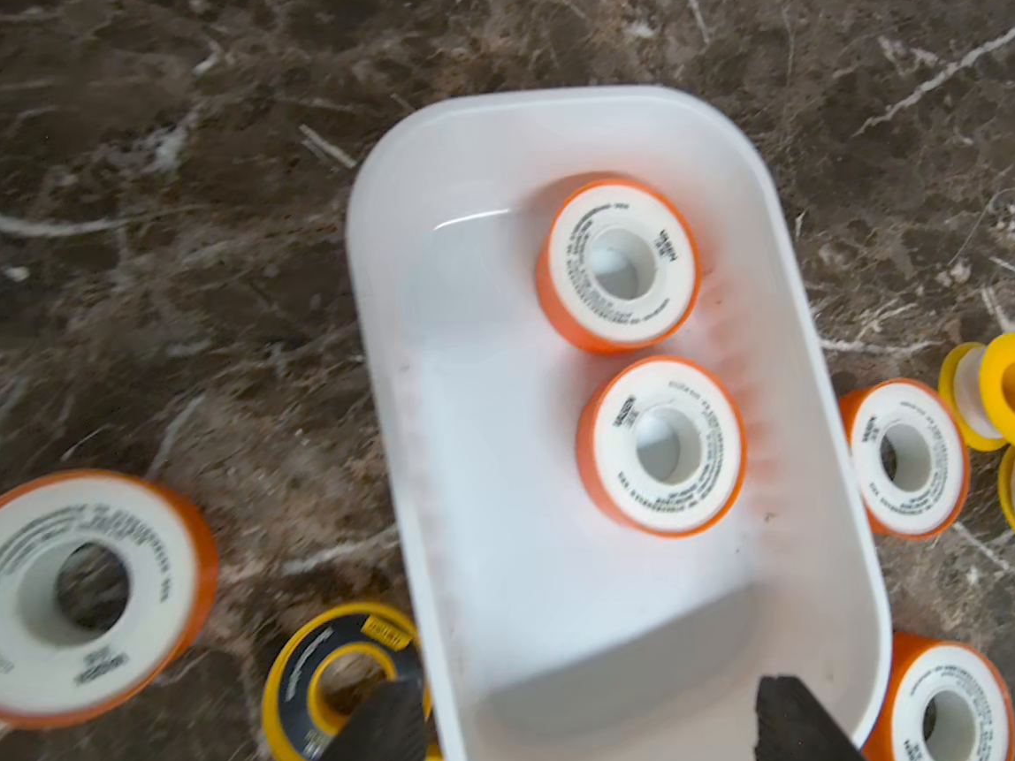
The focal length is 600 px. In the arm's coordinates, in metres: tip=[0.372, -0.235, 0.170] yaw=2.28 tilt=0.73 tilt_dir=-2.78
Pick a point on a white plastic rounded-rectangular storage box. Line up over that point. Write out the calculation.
White plastic rounded-rectangular storage box: pixel (601, 637)
Where the gripper would land: (475, 586)
Offset right in the picture ≈ 0.054 m
Offset up in the picture ≈ -0.021 m
Picture right, in the arm's axes = (cos(yaw), sin(yaw)) = (cos(2.28), sin(2.28)) = (-0.651, 0.759)
Picture up, in the arm's axes = (-sin(yaw), cos(yaw)) = (-0.759, -0.651)
Move = offset right * picture right + offset up * picture up = 0.054 * (-0.651, 0.759) + (-0.021) * (-0.759, -0.651) = (-0.019, 0.055) m
New position = tip + move = (0.372, -0.235) + (-0.019, 0.055) = (0.353, -0.180) m
Length of the move = sqrt((-0.019)^2 + 0.055^2) = 0.058 m
Lined up before the move (within 0.02 m)? 0.058 >= 0.02, so no
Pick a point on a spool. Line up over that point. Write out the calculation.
Spool: pixel (35, 670)
Where the gripper would land: (475, 586)
Offset right in the picture ≈ -0.134 m
Offset up in the picture ≈ -0.015 m
Picture right, in the arm's axes = (cos(yaw), sin(yaw)) = (cos(2.28), sin(2.28)) = (-0.651, 0.759)
Picture up, in the arm's axes = (-sin(yaw), cos(yaw)) = (-0.759, -0.651)
Move = offset right * picture right + offset up * picture up = -0.134 * (-0.651, 0.759) + (-0.015) * (-0.759, -0.651) = (0.099, -0.092) m
New position = tip + move = (0.372, -0.235) + (0.099, -0.092) = (0.471, -0.327) m
Length of the move = sqrt(0.099^2 + (-0.092)^2) = 0.135 m
Lined up before the move (within 0.02 m)? 0.135 >= 0.02, so no
